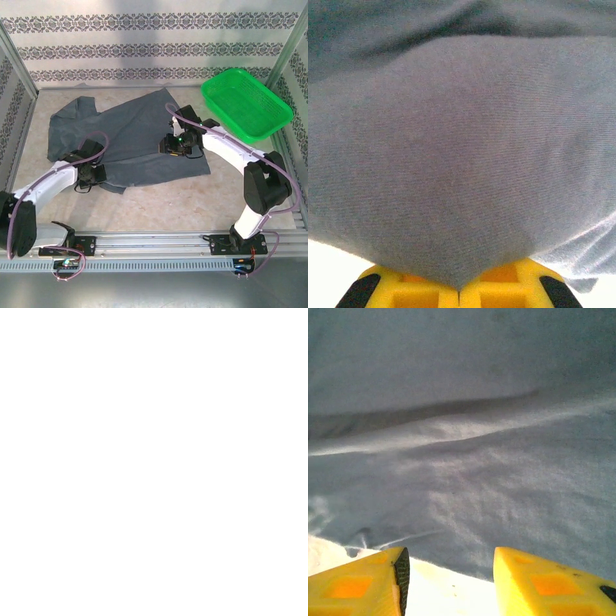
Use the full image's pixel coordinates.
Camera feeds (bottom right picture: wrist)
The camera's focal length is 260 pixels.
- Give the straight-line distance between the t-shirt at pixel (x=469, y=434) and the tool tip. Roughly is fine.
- About 115 mm.
